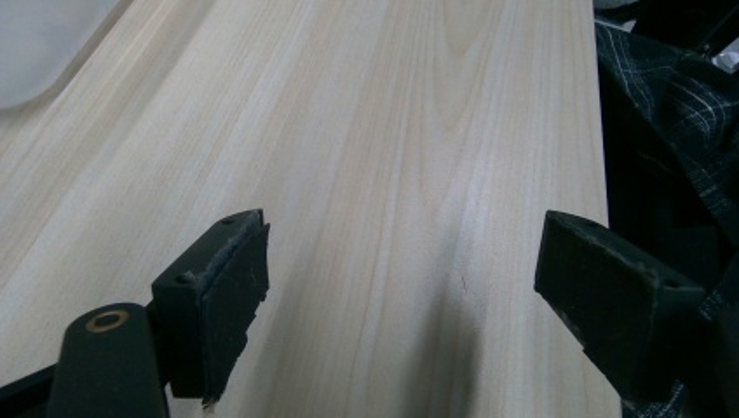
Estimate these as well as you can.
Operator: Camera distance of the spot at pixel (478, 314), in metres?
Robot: 0.125 metres, roughly.
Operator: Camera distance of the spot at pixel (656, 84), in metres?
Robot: 0.227 metres, roughly.
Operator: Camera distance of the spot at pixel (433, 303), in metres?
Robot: 0.124 metres, roughly.
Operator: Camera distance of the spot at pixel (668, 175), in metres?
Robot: 0.183 metres, roughly.
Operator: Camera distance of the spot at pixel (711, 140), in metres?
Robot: 0.205 metres, roughly.
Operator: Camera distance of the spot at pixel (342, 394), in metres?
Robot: 0.110 metres, roughly.
